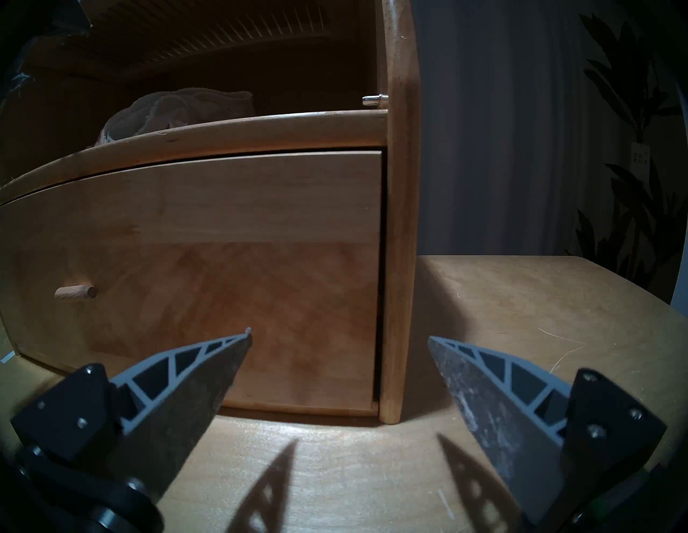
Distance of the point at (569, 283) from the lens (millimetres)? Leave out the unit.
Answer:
345
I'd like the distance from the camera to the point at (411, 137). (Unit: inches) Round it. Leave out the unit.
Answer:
4
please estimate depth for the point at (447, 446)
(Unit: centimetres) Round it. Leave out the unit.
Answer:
14
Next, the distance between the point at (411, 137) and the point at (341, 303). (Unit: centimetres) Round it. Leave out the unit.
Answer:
8
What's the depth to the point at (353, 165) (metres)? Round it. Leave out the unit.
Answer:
0.11
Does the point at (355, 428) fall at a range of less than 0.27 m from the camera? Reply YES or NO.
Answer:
YES
